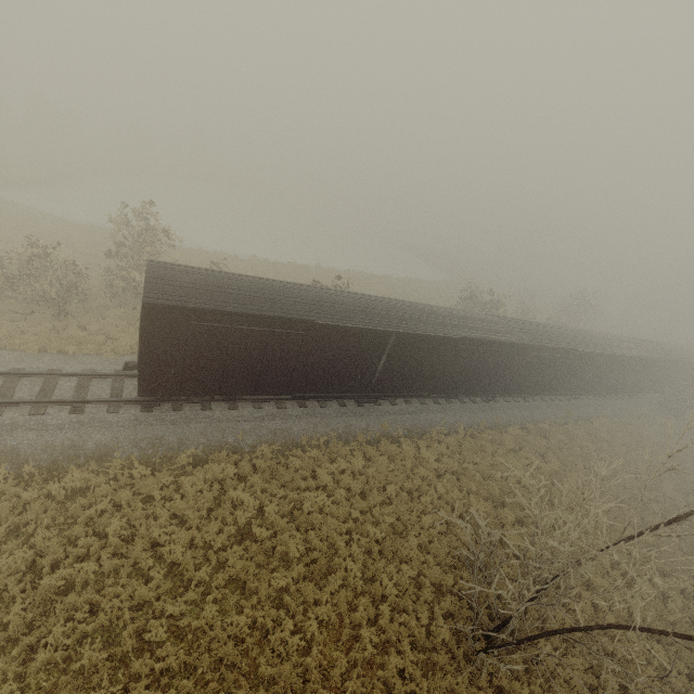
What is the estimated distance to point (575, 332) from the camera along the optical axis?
24.2 meters

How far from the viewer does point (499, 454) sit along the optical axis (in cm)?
1814

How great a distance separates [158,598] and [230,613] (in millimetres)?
1854

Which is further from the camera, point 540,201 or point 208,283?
point 540,201

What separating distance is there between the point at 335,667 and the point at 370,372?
9.85 meters

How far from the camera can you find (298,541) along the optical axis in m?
10.8

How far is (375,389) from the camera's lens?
16375mm

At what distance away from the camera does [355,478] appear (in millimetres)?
14062

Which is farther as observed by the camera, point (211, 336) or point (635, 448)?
point (635, 448)

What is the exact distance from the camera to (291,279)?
1184 inches

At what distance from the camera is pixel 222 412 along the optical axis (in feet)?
46.2

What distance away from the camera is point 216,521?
1099cm

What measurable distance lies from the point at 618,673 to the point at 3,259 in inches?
1070

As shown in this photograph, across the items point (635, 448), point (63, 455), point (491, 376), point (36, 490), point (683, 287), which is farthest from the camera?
point (683, 287)

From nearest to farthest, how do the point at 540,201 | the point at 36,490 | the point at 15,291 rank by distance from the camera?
the point at 36,490, the point at 15,291, the point at 540,201

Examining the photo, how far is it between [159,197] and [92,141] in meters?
25.8

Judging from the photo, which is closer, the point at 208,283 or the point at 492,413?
the point at 208,283

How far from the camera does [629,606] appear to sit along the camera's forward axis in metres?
13.0

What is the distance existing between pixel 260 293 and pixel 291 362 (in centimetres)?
289

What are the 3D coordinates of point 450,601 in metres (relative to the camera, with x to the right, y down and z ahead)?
(3.25, 7.98, 10.89)
